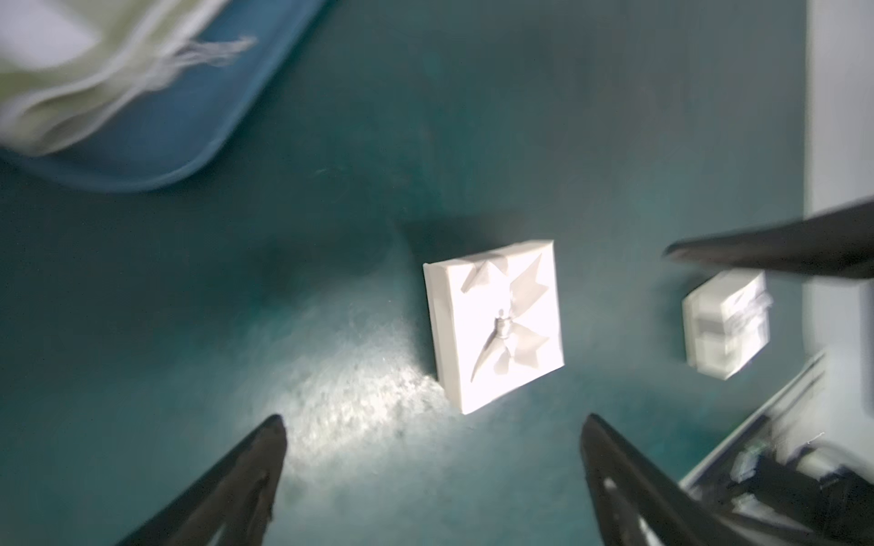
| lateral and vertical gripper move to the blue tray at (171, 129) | left: 10.6 centimeters / up: 7.7 centimeters |
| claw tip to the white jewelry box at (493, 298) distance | 8.2 centimeters |
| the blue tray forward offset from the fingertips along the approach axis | 7.1 centimeters |
